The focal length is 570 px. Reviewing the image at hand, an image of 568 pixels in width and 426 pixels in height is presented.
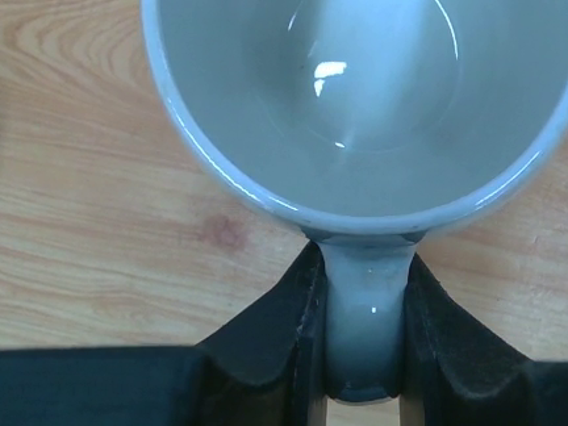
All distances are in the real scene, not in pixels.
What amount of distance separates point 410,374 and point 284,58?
8.5 centimetres

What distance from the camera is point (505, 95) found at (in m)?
0.114

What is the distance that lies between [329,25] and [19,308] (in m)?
0.151

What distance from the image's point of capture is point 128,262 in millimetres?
207

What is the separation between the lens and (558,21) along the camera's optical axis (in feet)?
0.317

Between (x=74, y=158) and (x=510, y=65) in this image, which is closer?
(x=510, y=65)

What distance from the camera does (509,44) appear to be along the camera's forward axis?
0.117 meters

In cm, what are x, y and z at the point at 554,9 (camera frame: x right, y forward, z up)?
(5.0, 9.8, 3.8)

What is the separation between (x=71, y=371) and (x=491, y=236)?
0.165 metres

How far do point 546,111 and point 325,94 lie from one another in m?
0.067

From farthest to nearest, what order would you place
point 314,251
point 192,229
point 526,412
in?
point 192,229, point 314,251, point 526,412

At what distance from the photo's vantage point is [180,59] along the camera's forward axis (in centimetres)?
10.4

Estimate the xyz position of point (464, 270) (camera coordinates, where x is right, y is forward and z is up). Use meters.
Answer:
(0.060, 0.183, -0.019)

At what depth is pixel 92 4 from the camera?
0.198 metres

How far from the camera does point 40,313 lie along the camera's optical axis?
21.6 centimetres

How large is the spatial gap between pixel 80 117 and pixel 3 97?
0.093 ft

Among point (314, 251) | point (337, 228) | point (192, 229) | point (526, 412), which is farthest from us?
point (192, 229)

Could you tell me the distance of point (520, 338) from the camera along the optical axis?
182mm

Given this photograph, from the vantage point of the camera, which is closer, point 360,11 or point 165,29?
point 165,29

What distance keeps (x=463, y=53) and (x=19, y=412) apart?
130 millimetres

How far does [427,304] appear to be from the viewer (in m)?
0.100

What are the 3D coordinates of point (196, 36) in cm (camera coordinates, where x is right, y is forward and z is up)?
(-1.6, 11.1, 3.4)

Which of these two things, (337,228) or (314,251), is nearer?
(337,228)
